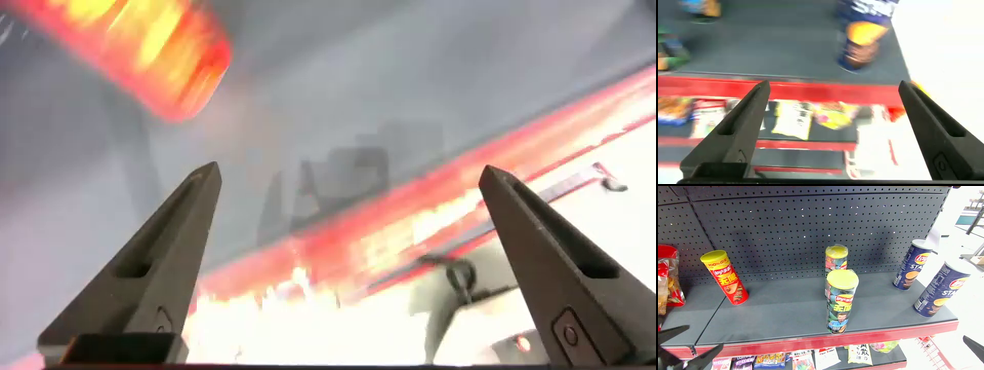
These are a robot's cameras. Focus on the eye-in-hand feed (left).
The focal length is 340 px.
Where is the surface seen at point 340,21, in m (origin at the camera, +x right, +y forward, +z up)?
(0.013, 0.293, 0.149)

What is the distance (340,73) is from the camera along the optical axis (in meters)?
0.277

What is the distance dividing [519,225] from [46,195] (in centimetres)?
35.8

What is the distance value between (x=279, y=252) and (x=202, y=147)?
113mm

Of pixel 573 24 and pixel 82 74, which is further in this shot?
pixel 82 74

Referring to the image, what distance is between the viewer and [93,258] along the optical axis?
26.4 centimetres

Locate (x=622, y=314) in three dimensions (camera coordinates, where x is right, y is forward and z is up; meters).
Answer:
(0.062, 0.070, -0.025)

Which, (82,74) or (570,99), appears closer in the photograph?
(570,99)

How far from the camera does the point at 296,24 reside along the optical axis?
0.986 feet

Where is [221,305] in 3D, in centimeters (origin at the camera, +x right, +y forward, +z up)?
(-7.8, 25.0, -8.5)

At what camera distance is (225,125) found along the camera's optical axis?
0.281 meters

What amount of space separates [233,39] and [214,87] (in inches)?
2.06

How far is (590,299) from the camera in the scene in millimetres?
74

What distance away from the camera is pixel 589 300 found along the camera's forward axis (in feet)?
0.243

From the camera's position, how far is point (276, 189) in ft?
0.833

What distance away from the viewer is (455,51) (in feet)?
0.871

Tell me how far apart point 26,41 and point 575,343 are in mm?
497

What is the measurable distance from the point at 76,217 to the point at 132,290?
265mm

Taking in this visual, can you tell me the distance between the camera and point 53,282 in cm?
26.5

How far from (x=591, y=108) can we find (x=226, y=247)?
281 mm

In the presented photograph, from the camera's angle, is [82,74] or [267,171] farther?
[82,74]
